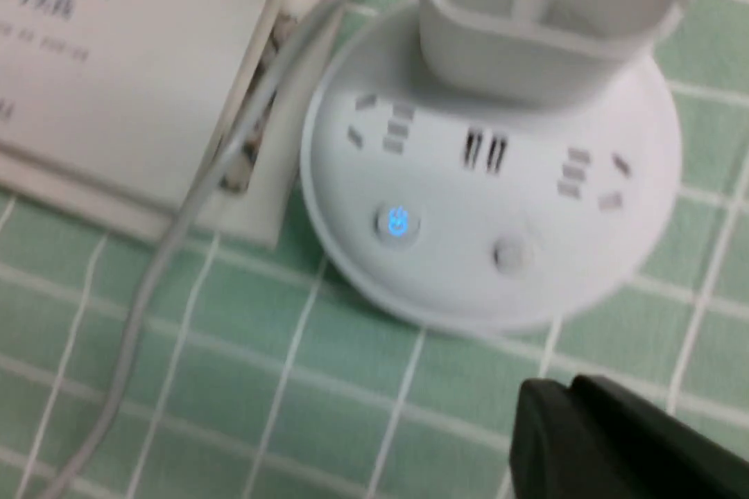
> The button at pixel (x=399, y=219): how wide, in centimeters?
Looks like 1.5 centimeters.
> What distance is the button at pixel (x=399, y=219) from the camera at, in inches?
I'd estimate 8.9 inches.
